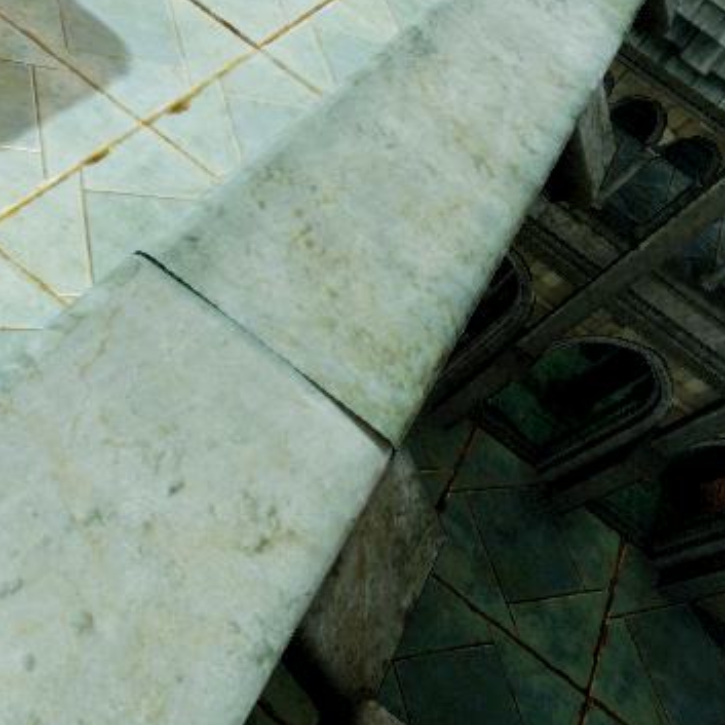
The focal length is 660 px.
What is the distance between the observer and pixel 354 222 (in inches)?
78.7

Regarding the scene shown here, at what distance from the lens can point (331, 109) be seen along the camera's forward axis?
2.24 metres

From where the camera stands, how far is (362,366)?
1.73 meters

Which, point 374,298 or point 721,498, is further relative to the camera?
point 721,498

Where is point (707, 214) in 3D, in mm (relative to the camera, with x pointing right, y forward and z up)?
(5008, 10740, 2229)

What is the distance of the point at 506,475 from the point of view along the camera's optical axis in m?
16.0

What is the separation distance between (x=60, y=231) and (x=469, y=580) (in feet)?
43.5

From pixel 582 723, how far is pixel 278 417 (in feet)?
47.9

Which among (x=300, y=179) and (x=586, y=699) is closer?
(x=300, y=179)

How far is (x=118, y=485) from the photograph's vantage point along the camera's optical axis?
1.28 metres

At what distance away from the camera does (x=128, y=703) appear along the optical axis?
110cm

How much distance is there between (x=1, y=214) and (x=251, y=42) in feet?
5.68

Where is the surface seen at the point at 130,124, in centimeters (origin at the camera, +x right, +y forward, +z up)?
(-98, 260, 100)

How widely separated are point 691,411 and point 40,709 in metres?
14.1

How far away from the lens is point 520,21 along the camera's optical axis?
3.26m

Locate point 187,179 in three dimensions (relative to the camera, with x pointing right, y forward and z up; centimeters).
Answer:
(-72, 259, 75)

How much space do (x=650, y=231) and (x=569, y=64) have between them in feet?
29.7

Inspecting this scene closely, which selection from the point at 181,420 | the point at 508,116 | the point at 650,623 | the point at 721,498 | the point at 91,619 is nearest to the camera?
the point at 91,619

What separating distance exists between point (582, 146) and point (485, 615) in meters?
11.8

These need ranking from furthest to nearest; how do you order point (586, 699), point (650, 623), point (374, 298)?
1. point (650, 623)
2. point (586, 699)
3. point (374, 298)

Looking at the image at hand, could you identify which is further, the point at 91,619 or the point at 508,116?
the point at 508,116

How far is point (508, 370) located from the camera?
13.7m

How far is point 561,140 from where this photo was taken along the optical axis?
9.29 feet
